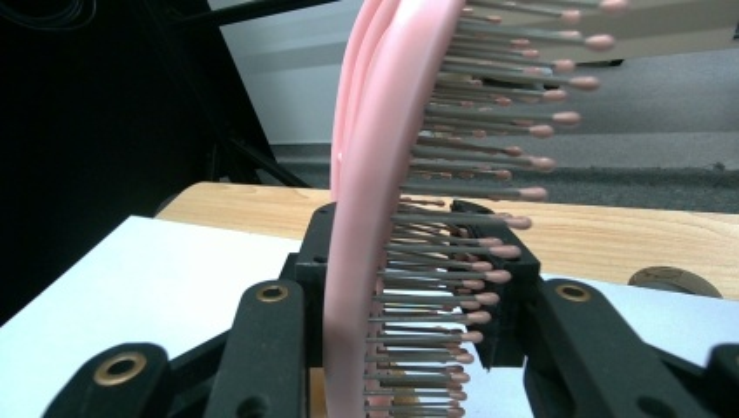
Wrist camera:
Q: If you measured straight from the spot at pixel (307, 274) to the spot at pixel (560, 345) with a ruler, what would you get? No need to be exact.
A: 48 mm.
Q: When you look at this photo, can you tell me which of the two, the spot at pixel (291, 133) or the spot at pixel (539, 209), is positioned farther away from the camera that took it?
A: The spot at pixel (291, 133).
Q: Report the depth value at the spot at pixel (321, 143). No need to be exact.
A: 1671 mm.
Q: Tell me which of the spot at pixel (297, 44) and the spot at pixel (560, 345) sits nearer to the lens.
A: The spot at pixel (560, 345).
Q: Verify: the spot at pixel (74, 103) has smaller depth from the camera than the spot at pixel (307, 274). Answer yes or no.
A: No.
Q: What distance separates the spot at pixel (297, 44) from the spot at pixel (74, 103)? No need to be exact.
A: 728 mm.
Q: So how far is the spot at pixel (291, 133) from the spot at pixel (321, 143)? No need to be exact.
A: 145 mm.
